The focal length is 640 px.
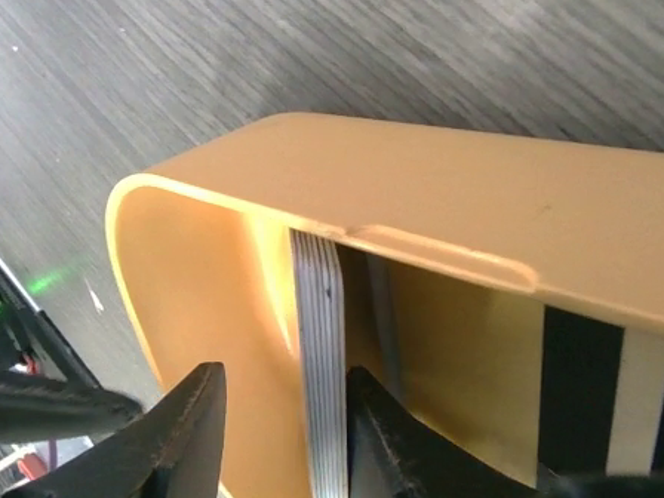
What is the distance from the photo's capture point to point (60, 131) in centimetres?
24.8

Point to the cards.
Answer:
(319, 426)

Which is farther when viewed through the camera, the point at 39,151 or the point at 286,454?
the point at 39,151

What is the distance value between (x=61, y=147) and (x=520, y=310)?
206 millimetres

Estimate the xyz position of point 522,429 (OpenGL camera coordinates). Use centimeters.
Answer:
(3.7, -3.5, -12.5)

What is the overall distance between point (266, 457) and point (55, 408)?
5.7cm

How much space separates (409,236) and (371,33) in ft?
0.185

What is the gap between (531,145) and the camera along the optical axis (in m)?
0.100

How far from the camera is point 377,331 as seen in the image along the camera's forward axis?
14.0 centimetres

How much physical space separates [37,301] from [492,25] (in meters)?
0.391

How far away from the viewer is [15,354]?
1.455ft

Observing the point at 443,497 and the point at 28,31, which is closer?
the point at 443,497

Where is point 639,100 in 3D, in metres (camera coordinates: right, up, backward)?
(0.042, 0.020, -0.093)

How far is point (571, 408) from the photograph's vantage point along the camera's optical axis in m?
0.103

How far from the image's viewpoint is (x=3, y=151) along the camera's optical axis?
1.030 ft

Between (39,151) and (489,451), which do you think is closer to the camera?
(489,451)

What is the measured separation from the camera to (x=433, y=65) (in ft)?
0.375

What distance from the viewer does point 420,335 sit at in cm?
13.6

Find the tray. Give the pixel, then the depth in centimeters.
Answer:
(636, 231), 7.2 centimeters
